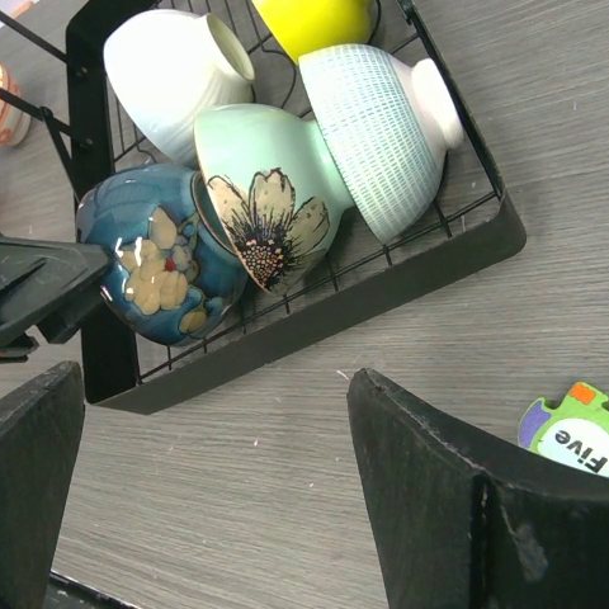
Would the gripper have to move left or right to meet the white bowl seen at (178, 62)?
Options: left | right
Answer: left
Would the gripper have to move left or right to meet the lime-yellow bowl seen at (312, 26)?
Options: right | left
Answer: right
